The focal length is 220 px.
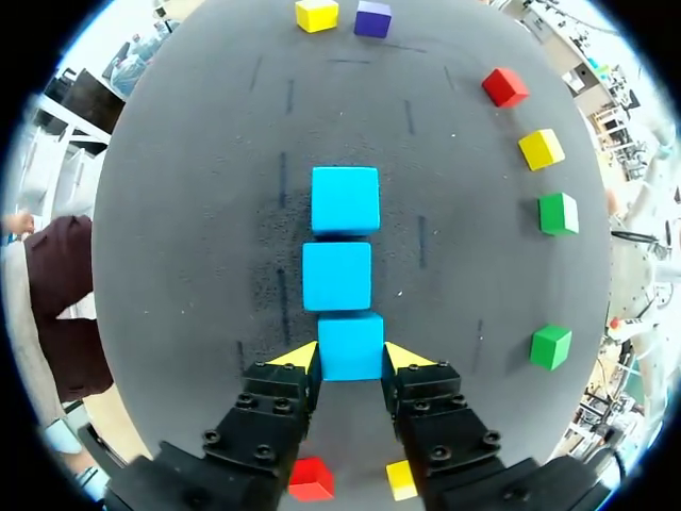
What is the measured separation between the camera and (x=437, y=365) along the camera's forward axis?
0.261ft

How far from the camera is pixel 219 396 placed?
120 millimetres

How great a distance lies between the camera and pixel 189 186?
0.385 feet

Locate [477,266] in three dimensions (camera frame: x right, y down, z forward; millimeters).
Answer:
(86, 4, 135)

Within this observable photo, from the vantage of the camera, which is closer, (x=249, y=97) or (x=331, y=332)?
(x=331, y=332)

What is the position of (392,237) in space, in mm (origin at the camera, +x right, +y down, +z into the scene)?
(24, -13, 130)

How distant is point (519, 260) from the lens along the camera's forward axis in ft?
0.458

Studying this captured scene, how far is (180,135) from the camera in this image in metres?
0.115

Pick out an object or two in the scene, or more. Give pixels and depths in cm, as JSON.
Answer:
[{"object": "table", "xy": [192, 266], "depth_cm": 11.8}]

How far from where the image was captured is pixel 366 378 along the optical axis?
9.7 centimetres

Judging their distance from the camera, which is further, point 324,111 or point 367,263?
point 324,111

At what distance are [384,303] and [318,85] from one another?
15.8cm

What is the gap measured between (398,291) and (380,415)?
0.092 metres

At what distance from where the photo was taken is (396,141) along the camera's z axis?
0.130 m

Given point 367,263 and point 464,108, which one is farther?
point 464,108

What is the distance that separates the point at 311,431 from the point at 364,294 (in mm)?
118

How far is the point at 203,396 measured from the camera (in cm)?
11.8

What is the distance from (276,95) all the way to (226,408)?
23.1 centimetres
